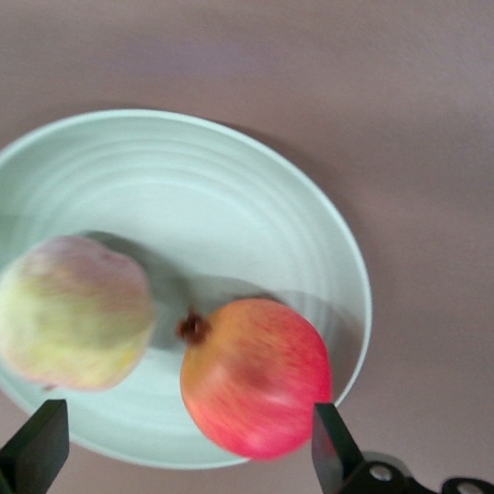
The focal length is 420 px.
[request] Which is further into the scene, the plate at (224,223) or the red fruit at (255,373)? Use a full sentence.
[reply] Comparing the red fruit at (255,373) and the plate at (224,223), the more distant object is the plate.
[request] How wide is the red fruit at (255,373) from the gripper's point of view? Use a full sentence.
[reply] The width across the red fruit at (255,373) works out to 7.4 centimetres.
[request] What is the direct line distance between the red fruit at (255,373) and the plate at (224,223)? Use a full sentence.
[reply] The distance of the red fruit at (255,373) from the plate at (224,223) is about 7.8 centimetres.
